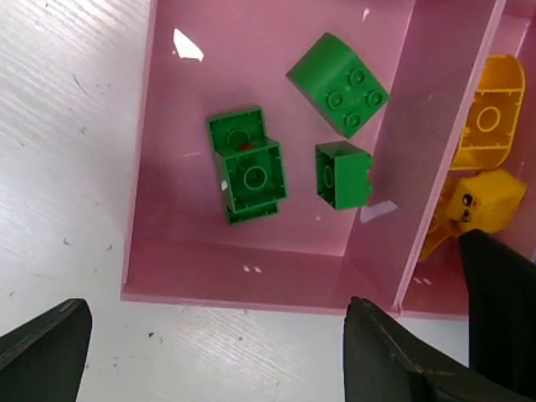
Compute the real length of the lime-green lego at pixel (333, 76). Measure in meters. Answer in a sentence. Taking its longest dimension, the lime-green lego at pixel (333, 76) measures about 0.050 m.
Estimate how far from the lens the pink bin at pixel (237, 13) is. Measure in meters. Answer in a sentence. The camera sees the pink bin at pixel (237, 13) at a depth of 0.261 m.
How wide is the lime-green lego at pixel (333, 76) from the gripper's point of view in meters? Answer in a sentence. The real-world width of the lime-green lego at pixel (333, 76) is close to 0.033 m.
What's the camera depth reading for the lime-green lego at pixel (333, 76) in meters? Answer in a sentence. In camera coordinates, the lime-green lego at pixel (333, 76) has a depth of 0.262 m.
